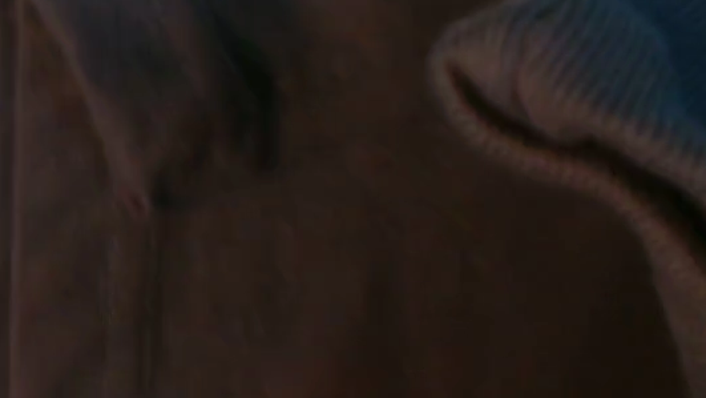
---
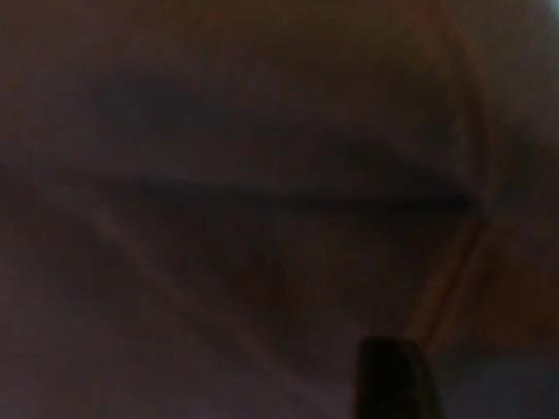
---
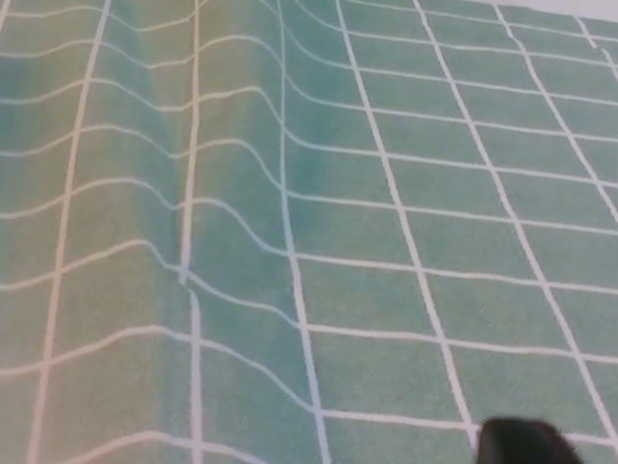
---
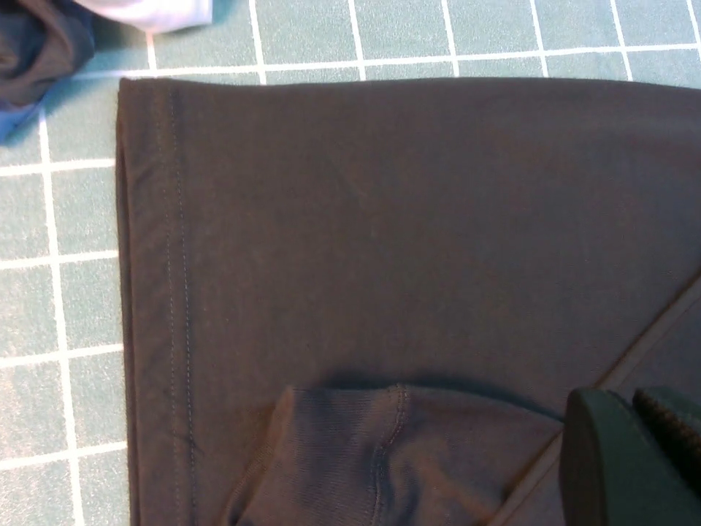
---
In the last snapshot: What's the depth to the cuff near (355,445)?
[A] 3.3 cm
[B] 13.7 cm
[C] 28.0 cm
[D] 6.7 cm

[C]

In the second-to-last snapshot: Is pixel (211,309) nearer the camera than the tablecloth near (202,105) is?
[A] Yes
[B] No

[A]

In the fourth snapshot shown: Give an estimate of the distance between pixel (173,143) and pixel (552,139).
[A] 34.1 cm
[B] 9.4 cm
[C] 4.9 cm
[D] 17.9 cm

[D]

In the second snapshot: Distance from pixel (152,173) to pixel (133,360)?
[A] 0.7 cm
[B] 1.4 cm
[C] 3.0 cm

[C]

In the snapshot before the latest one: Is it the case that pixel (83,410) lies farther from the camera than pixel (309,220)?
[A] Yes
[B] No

[B]

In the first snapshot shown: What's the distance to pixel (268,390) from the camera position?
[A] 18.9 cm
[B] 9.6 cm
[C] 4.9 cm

[A]

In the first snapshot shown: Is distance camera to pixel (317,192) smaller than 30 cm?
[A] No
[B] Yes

[B]

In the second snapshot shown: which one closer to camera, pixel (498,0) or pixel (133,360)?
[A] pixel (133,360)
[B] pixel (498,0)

[B]

